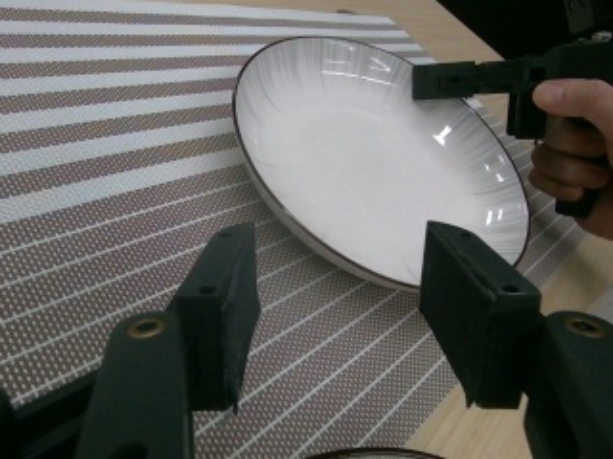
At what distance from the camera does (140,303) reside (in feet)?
0.510

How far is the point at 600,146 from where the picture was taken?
0.849 feet

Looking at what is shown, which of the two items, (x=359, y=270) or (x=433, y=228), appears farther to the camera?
(x=359, y=270)

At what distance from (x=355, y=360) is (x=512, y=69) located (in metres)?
0.196

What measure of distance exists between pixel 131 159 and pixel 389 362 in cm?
15.2

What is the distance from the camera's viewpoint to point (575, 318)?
0.223ft

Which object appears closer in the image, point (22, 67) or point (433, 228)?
point (433, 228)

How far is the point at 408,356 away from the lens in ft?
0.635

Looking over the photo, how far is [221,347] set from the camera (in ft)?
0.238

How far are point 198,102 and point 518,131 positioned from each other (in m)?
0.203

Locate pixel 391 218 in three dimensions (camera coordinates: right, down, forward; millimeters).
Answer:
(49, -6, 241)

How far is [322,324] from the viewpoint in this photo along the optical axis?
7.24 inches

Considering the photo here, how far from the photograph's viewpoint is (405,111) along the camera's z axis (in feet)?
0.975

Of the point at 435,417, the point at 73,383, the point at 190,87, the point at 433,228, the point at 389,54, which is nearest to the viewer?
the point at 73,383

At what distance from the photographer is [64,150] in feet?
0.594

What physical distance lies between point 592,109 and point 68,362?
0.282 metres

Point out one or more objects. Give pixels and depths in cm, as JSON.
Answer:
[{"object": "plate", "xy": [380, 159], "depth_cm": 27.1}]

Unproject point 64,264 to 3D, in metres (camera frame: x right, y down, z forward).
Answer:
(-0.090, 0.013, 0.152)
